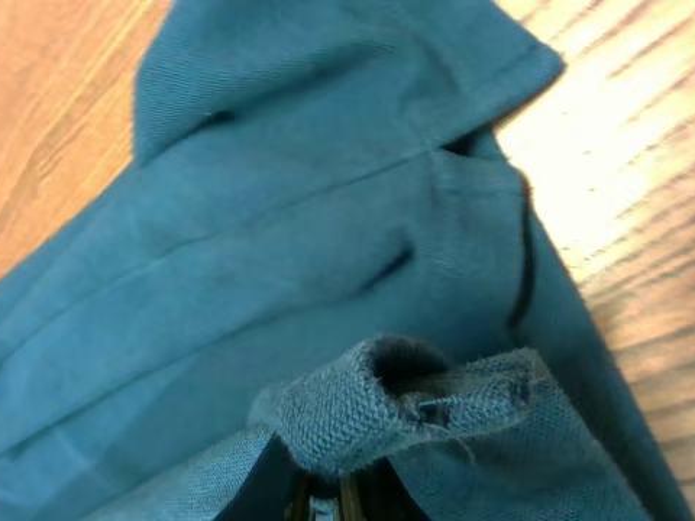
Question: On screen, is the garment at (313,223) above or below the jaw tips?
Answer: In the 2D image, the garment at (313,223) is above the jaw tips.

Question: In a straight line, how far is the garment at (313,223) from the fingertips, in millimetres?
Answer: That's about 78 mm.

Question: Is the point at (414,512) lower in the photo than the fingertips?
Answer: Yes.

